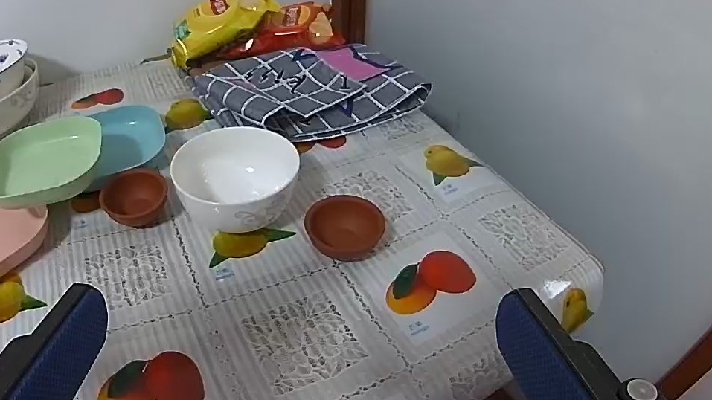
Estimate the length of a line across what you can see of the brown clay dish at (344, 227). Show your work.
Actual size: about 7.2 cm
Edge pixels: (305, 227), (385, 227)
Size in the image = 385 - 305 = 80 px
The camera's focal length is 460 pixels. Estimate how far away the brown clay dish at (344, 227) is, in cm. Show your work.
Distance = focal length * actual size / size in the image = 460 * 7.2 / 80 = 41.4 cm
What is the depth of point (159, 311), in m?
0.35
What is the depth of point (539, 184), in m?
0.60
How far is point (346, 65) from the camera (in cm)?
63.5
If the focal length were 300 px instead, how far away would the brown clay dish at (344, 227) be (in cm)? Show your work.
Distance = focal length * actual size / size in the image = 300 * 7.2 / 80 = 27.0 cm
